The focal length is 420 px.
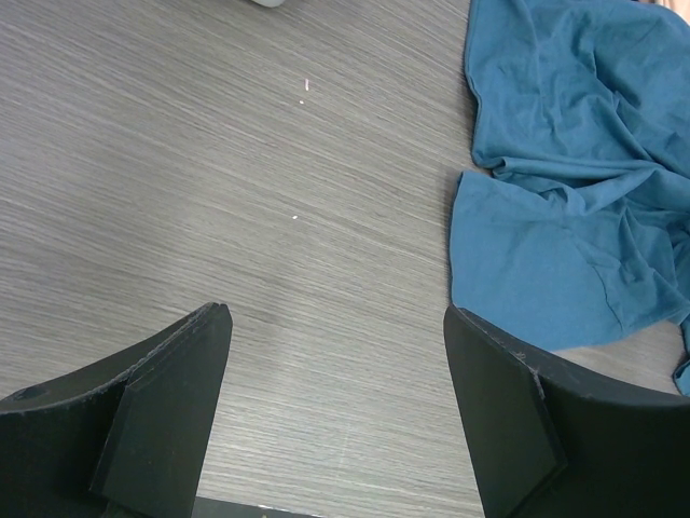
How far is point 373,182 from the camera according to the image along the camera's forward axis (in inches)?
14.75

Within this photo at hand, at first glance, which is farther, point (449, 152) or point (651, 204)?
point (651, 204)

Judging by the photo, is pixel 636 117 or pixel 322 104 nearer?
pixel 322 104

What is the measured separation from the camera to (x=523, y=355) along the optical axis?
95mm

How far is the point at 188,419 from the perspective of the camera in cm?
10.8

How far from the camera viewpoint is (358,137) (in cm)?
37.6

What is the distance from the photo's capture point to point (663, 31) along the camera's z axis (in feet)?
1.47

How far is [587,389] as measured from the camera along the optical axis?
74 mm

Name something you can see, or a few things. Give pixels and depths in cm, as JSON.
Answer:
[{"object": "table", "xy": [216, 162], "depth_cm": 32.8}]

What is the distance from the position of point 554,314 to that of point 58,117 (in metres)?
0.46

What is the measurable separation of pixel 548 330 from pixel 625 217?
0.17 meters

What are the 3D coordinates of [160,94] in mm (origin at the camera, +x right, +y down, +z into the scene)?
(-142, -127, 320)

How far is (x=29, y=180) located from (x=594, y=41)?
0.56 m

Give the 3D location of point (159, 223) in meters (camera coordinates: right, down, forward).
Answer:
(-0.137, -0.027, 0.308)

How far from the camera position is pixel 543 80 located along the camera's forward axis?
460mm

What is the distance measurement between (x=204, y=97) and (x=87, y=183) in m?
0.11

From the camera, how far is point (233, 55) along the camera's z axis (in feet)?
1.13

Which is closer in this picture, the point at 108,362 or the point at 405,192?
the point at 108,362
